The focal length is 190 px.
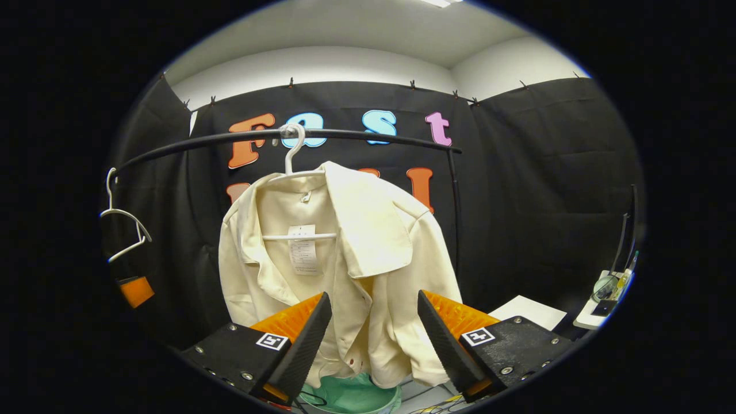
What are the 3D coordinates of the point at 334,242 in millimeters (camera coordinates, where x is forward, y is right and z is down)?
(262, -53, 51)

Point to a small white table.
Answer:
[587,317]

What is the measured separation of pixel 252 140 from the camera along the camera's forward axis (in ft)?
0.75

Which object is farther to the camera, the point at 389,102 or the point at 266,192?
the point at 389,102

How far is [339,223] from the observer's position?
0.21 m

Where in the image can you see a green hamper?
(351,399)

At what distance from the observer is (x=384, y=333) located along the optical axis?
238mm

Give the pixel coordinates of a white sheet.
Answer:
(526,313)

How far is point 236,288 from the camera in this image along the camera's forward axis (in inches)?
10.62

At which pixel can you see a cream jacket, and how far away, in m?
(351, 252), 0.204 m

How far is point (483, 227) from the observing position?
118.2 centimetres

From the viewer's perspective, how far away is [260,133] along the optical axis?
8.90 inches

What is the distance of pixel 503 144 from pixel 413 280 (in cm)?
141.5

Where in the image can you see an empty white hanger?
[123, 224]

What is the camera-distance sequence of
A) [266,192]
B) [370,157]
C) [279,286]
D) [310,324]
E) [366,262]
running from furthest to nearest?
[370,157] → [266,192] → [279,286] → [366,262] → [310,324]

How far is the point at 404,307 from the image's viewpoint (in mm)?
223

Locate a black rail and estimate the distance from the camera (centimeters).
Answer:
[368,136], 32.8 centimeters

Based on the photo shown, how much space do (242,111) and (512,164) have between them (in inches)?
71.98

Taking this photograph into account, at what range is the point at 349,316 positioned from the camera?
226mm

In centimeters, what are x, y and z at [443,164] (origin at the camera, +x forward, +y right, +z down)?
(104.8, 45.9, -33.6)

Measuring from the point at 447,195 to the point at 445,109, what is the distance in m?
0.75

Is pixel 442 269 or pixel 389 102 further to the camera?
pixel 389 102

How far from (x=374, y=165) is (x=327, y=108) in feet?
1.58
